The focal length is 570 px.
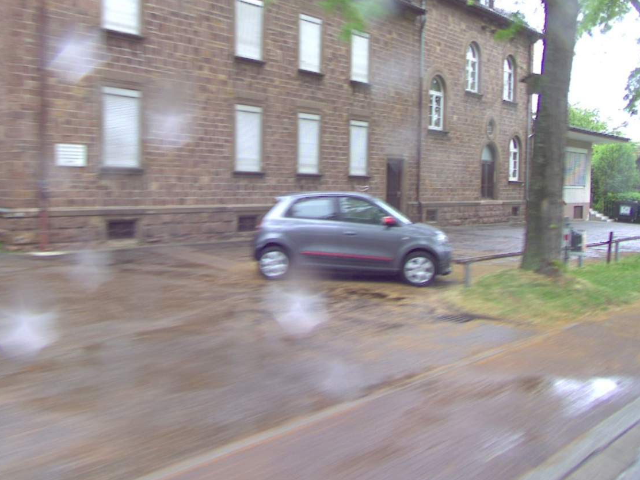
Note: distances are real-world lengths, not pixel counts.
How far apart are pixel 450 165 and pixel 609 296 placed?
56.0 feet

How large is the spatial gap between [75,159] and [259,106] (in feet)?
20.3

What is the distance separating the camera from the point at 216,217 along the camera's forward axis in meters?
16.0

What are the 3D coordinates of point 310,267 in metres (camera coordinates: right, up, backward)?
(-0.18, -0.48, -10.32)

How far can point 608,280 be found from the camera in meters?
10.9

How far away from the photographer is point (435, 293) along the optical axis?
9409 millimetres

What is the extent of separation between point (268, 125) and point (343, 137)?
3676 mm

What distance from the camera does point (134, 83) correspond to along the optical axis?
13.8 metres

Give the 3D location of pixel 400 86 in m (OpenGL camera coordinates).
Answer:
(3.04, 5.72, -22.55)

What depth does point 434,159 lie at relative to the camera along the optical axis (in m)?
24.8

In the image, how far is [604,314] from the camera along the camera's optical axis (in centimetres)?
823

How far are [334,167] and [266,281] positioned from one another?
419 inches

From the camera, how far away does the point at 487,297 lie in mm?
8581

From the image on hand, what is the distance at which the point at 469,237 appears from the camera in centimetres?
2003

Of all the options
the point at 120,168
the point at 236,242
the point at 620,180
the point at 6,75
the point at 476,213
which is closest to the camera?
the point at 6,75

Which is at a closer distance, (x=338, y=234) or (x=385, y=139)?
(x=338, y=234)

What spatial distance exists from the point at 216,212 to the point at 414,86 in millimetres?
11156

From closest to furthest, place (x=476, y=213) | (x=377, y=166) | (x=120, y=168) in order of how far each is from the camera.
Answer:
(x=120, y=168), (x=377, y=166), (x=476, y=213)

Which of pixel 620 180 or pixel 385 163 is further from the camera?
pixel 620 180

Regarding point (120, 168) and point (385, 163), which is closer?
point (120, 168)

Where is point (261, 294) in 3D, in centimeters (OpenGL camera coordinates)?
(-88, -79, -848)

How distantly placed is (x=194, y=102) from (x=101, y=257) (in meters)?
5.44

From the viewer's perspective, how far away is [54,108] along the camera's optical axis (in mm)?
12254
